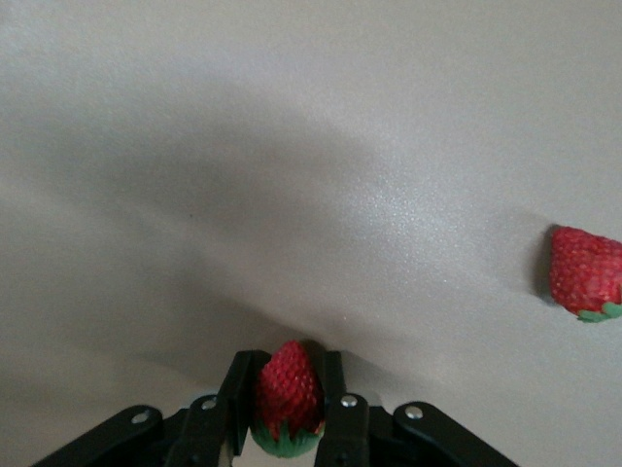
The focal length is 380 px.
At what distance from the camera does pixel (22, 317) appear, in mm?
I'd say 150 millimeters.
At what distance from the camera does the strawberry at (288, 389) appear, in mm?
I'd say 131 millimeters.
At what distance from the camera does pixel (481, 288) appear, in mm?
I'd say 153 millimeters.
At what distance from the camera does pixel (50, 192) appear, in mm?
I'd say 143 millimeters.
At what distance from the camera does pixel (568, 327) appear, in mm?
I'd say 156 millimeters.
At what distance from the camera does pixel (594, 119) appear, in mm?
I'd say 145 millimeters.
